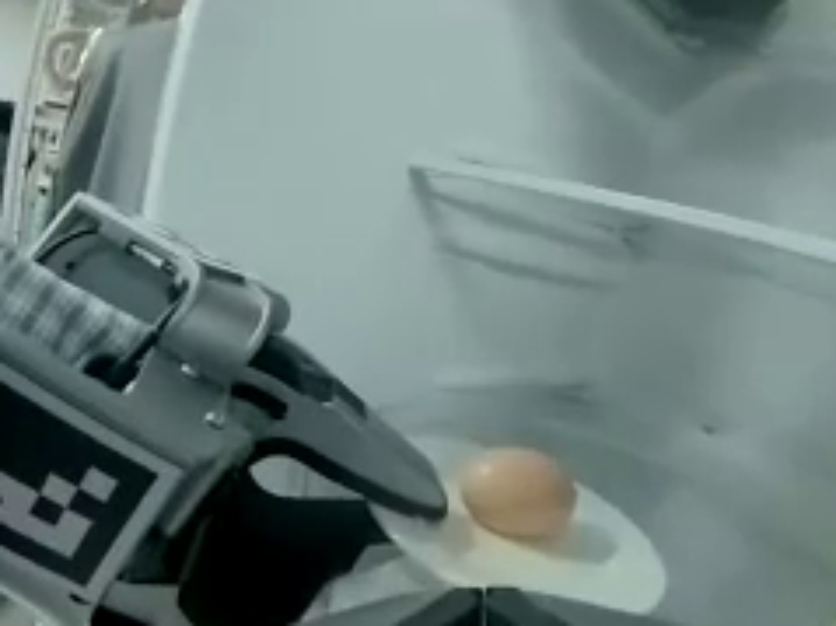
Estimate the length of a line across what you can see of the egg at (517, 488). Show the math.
Actual span ≈ 4.2 cm
Opposite edges: (517, 449), (517, 540)
Span in pixels = 540 - 449 = 91 px
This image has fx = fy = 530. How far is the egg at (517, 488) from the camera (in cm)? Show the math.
Depth = focal length * actual span / span in pixels = 530 * 4.2 / 91 = 24.5 cm
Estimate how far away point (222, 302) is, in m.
0.158
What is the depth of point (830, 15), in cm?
37.0
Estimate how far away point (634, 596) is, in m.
0.220
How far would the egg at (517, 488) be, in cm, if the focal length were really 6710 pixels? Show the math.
Depth = focal length * actual span / span in pixels = 6710 * 4.2 / 91 = 309.7 cm
